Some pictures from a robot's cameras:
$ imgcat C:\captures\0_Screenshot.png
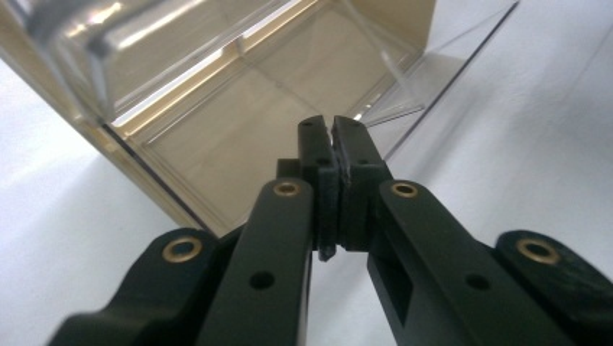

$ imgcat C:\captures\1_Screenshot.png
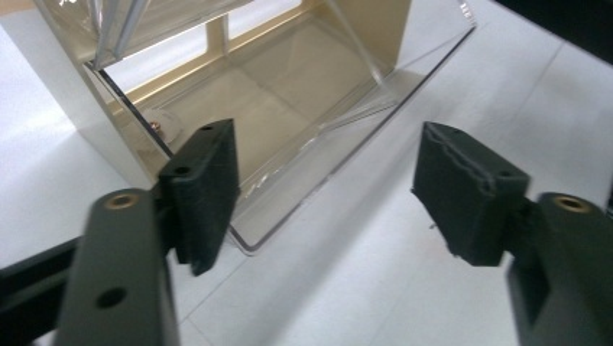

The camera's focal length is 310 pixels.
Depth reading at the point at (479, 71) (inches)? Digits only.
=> 14.1
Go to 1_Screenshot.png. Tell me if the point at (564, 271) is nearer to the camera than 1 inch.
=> no
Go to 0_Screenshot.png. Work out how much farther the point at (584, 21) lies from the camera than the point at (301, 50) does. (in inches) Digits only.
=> 2.0
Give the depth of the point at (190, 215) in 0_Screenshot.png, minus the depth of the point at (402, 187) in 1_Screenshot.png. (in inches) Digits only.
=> -1.7
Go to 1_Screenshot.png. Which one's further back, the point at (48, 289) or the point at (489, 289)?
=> point at (489, 289)
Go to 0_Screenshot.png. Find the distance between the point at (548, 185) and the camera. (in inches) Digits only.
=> 9.7
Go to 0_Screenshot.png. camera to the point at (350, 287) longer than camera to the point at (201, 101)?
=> no
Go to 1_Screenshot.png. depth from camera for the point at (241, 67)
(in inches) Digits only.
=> 11.2
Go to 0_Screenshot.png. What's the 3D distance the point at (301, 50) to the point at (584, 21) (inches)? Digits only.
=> 12.3
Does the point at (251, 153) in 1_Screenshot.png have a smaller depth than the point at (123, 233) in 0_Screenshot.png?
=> no
